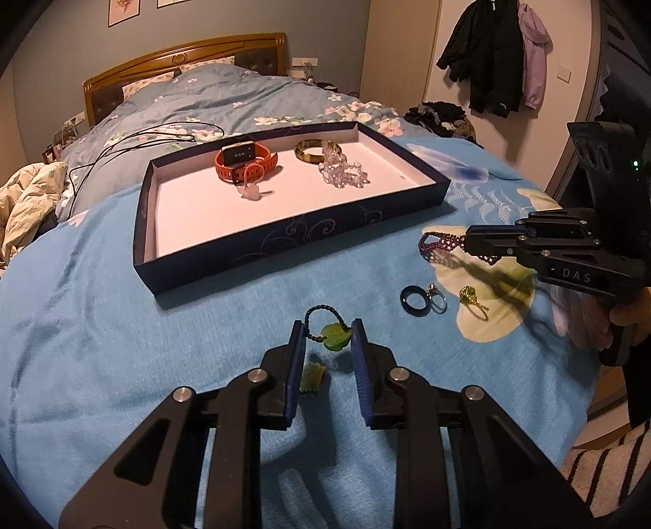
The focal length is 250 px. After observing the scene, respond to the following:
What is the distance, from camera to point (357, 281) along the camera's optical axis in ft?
0.575

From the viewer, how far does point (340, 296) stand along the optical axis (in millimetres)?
166

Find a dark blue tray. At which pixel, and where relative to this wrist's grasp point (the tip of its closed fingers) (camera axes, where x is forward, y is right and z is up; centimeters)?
(292,235), offset (5.0, -2.5, 5.5)

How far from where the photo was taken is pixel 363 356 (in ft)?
0.300

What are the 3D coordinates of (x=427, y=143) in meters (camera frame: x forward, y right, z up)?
(0.403, 0.187, 0.224)

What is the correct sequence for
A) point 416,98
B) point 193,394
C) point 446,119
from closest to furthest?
1. point 193,394
2. point 446,119
3. point 416,98

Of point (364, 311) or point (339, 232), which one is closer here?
point (364, 311)

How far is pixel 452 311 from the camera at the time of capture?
163mm

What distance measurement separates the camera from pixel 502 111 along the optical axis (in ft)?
2.909

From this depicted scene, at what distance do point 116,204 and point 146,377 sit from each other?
230 millimetres

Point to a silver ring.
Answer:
(437, 296)

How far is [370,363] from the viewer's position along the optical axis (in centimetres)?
8.8

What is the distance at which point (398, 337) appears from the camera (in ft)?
0.485

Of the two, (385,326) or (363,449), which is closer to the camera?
(363,449)

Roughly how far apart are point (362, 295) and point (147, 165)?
49.7cm

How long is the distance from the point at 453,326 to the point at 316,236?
122 mm

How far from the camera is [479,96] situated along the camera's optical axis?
1090mm

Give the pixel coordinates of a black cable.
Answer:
(154, 138)

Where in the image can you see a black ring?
(414, 300)

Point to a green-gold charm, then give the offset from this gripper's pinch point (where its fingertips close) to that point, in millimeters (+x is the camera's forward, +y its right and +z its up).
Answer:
[469,297], offset (36, 108, 9)

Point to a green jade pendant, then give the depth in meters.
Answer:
(335, 336), 0.121 meters

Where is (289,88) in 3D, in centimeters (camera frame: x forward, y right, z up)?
(103.6, -18.8, 88.9)

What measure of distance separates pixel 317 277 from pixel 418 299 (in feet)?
0.240
